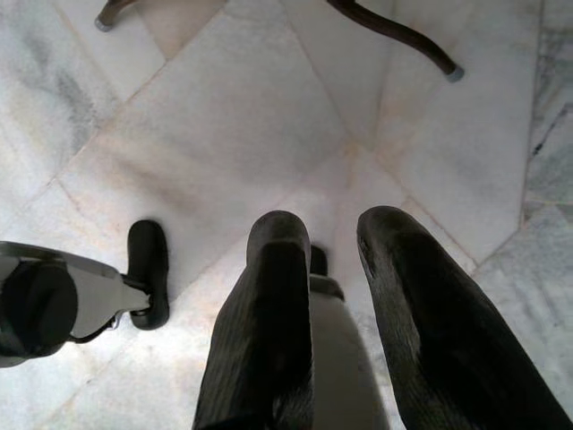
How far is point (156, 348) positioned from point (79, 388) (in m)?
0.171

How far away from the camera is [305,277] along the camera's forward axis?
0.230 feet

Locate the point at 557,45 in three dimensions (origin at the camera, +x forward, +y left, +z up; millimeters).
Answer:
(610, -457, 281)

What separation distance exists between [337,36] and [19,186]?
2.113 ft

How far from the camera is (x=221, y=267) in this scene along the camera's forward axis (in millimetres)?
643

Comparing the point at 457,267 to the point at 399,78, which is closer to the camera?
the point at 457,267

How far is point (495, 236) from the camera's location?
2.028 ft

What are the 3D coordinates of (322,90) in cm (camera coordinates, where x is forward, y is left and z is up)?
(62.6, -6.2, 21.0)

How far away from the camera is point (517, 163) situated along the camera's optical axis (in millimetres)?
612

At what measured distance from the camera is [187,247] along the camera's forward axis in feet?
2.126

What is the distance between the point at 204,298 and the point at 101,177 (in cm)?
29.0

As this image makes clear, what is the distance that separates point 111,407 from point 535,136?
0.896 m

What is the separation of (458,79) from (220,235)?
0.491 meters

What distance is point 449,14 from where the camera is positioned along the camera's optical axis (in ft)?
2.008

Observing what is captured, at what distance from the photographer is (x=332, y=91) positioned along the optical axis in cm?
62.5

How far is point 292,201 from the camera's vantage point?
0.634m

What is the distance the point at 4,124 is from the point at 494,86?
0.885 meters

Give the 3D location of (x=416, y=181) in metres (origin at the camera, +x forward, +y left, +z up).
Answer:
(0.622, -0.224, 0.052)

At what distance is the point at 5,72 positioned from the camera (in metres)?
0.671

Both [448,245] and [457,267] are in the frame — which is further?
[448,245]
